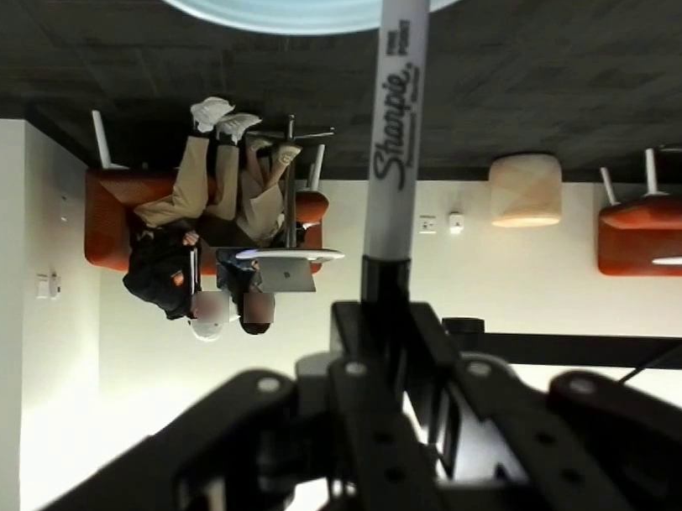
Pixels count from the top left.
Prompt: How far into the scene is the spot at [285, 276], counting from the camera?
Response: ~3.77 m

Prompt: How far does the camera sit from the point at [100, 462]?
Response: ~4.12 m

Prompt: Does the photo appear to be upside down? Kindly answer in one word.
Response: Yes

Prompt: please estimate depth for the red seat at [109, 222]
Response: ~3.39 m

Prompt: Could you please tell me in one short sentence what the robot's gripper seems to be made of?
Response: The gripper seems to be made of black plastic with some metal screws.

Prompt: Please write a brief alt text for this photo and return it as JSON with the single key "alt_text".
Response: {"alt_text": "Upside-down view of a black gripper holding a Sharpie, with two people seated against a pale wall in the background."}

